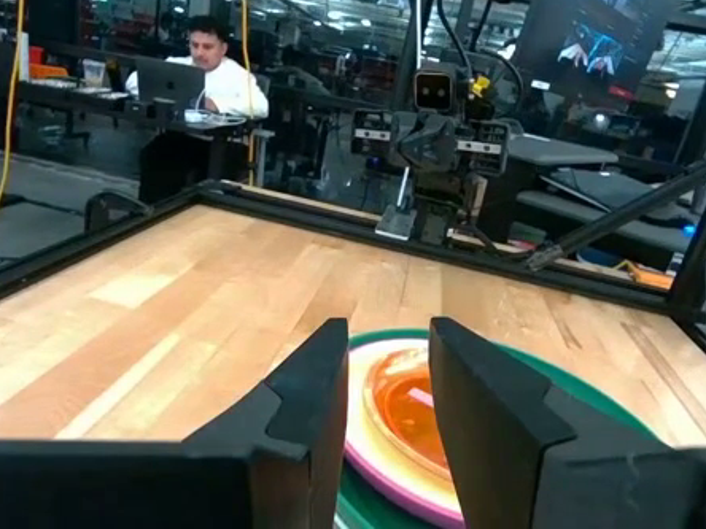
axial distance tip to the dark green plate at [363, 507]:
113 millimeters.
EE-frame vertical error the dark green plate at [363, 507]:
Down 168 millimeters.
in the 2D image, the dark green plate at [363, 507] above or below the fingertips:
Below.
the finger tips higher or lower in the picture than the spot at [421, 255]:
Lower.
